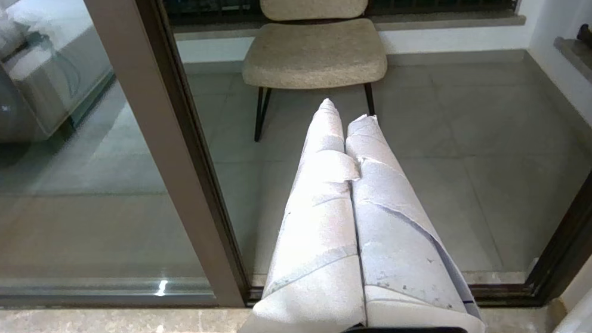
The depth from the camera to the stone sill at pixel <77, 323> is 111.1 cm.
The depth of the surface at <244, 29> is 212.3 cm.
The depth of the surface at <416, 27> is 202.5 cm.
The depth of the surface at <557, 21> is 174.8 cm.
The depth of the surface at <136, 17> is 53.5 cm.
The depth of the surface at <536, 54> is 192.9 cm.
